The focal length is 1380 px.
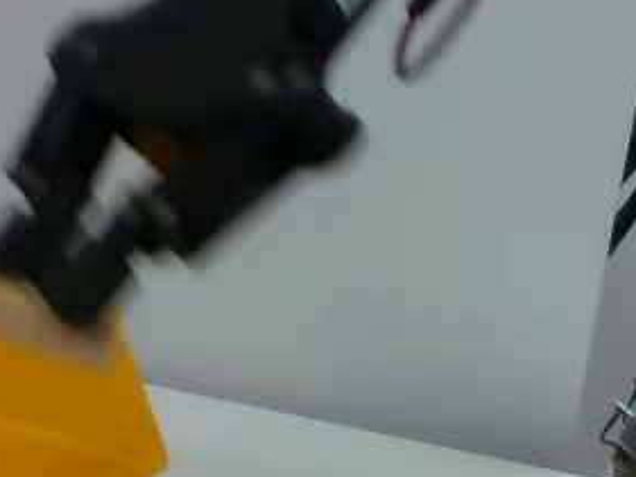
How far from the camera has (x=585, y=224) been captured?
821mm

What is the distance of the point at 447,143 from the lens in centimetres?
82.6

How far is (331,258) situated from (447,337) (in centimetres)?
8.3

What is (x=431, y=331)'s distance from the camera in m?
0.841

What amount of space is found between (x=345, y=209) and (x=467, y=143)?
8.1cm

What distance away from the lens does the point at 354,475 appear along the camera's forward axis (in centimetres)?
72.6

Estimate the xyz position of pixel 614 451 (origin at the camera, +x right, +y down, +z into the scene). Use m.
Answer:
(0.422, 0.307, 2.051)

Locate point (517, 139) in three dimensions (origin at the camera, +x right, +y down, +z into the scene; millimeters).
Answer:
(114, -57, 820)

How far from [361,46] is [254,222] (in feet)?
0.404

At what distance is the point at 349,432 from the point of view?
80.8 cm

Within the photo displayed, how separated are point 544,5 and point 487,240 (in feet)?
0.452

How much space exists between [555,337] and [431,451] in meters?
0.103

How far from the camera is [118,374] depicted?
1.670 feet

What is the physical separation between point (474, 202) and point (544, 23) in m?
0.108

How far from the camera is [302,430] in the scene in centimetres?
79.8

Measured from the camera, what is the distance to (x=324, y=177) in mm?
837

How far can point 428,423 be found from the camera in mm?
848

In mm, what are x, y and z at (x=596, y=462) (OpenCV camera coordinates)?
(447, 366, 2312)
